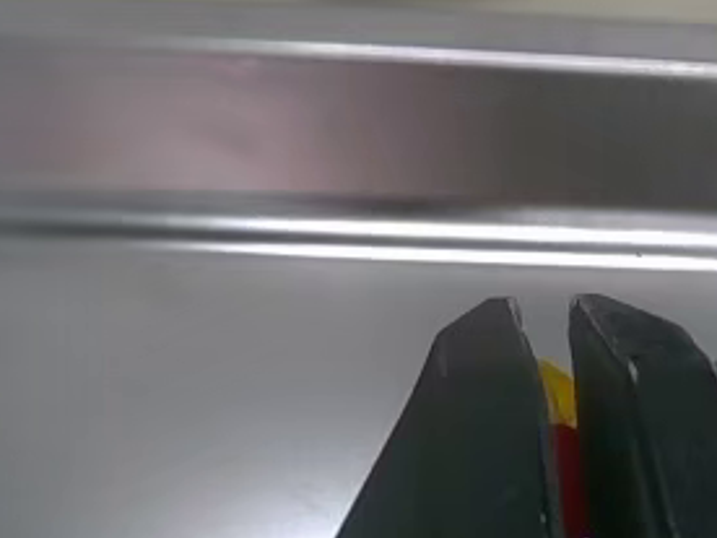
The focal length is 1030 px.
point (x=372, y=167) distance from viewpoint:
0.157 m.
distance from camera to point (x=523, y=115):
0.149 m.
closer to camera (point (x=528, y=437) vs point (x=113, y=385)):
Point (x=528, y=437).
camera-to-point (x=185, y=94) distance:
0.151 m.
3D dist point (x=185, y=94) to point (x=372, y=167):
0.030 m.
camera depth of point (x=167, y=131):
0.155 m.
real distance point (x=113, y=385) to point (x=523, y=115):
0.070 m.
